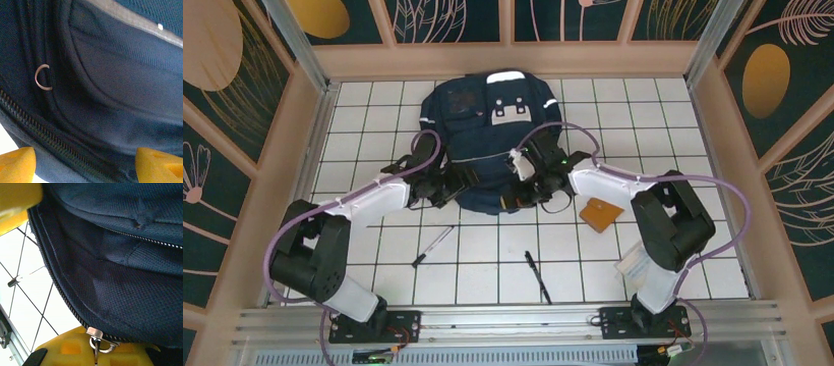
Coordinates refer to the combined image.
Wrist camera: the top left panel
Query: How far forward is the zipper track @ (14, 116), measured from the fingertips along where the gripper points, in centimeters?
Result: The zipper track @ (14, 116) is 0.5 cm ahead.
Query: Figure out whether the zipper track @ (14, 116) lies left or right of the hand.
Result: Left, I think.
